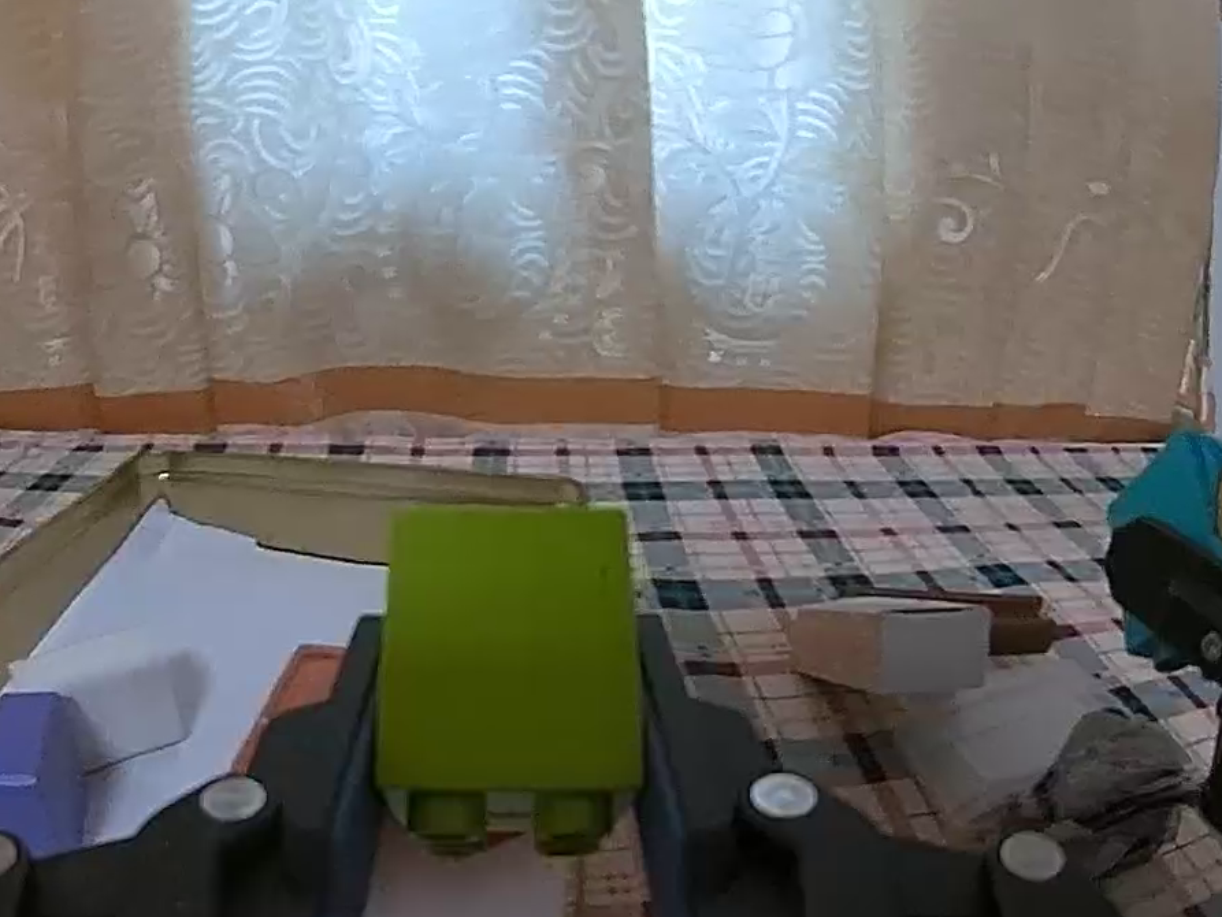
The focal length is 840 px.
**Can the hand, opened 0.52 inches, get around the green block at pixel <512, 613>? Write 1 for yes and 0 for no.**
0

**Which is at a greater distance from the camera, the green block at pixel <512, 613> or the purple block at pixel <25, 780>?**
Between the green block at pixel <512, 613> and the purple block at pixel <25, 780>, the greater distance from the camera belongs to the purple block.

